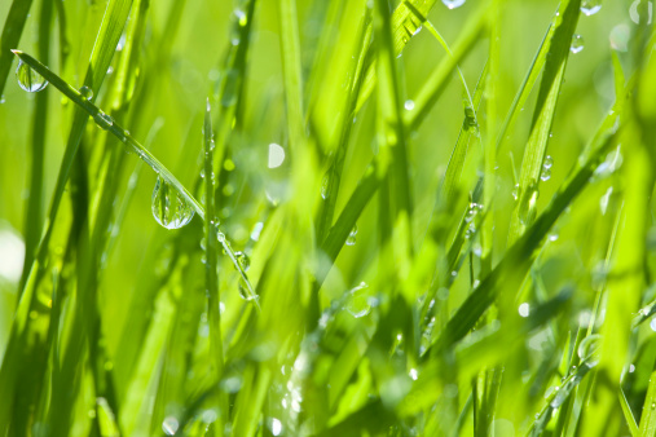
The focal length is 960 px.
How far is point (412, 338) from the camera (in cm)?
6.5
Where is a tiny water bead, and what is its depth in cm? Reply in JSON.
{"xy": [170, 206], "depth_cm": 7.7}
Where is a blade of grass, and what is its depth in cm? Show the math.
Position in the image: (131, 146)
Endpoints: (14, 51), (252, 291)
Size in the image = sqrt((252 - 14)**2 + (291 - 51)**2) = 338 px
Real size ~ 2.4 cm
Depth = focal length * real size / size in the image = 960 * 2.4 / 338 = 6.8 cm
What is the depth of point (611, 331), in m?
0.06
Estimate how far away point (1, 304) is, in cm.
9.8
